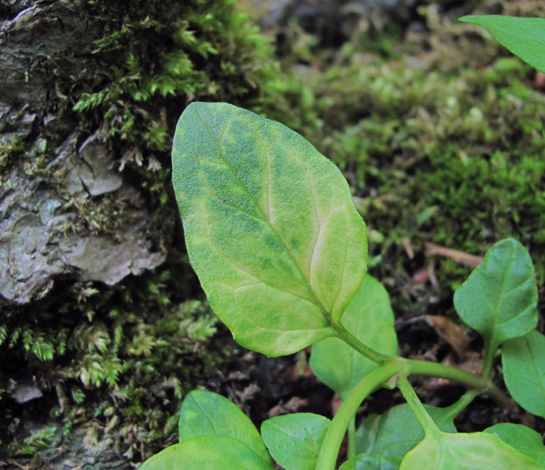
Camera distance of the green leaf seen at (266, 227)? 11.8 centimeters
the depth at the plant stem seen at (458, 377)? 12.9 centimeters
Determine the distance from the plant stem seen at (458, 377) to the green leaf seen at (266, 227). 4.6 centimeters
